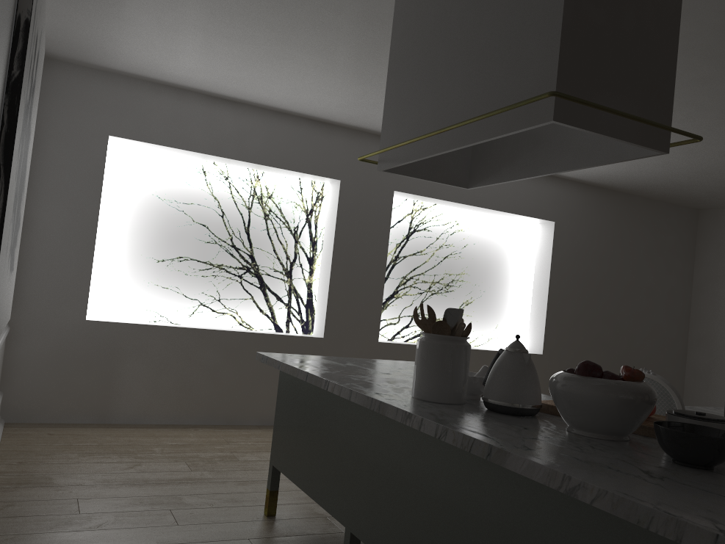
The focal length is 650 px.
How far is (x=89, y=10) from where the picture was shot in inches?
134

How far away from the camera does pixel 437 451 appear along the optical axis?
1798mm

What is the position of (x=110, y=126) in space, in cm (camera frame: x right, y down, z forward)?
(-171, -99, 443)

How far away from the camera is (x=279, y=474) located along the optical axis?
9.68 feet

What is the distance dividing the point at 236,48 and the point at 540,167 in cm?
226

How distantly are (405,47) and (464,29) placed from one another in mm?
364

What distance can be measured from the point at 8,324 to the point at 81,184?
3.32ft

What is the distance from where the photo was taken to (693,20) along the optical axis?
2834mm

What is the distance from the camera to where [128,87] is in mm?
4476

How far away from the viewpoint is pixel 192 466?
3.60 m

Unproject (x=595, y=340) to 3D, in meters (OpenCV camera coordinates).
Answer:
(2.29, 0.67, 6.42)

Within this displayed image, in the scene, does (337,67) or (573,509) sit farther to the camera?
(337,67)

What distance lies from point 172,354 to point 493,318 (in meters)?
3.16

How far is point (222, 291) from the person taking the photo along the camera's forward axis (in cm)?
519

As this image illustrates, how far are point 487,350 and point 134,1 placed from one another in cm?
401

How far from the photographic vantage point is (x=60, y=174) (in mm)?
4294

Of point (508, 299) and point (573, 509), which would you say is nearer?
point (573, 509)

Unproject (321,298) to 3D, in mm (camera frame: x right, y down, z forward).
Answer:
(-332, 214, 5262)

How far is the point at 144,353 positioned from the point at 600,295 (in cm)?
433

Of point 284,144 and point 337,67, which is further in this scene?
point 284,144

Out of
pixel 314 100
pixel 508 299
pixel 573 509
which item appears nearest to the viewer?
pixel 573 509

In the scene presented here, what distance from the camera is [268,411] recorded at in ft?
16.2

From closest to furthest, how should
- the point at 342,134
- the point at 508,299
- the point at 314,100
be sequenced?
the point at 314,100, the point at 342,134, the point at 508,299
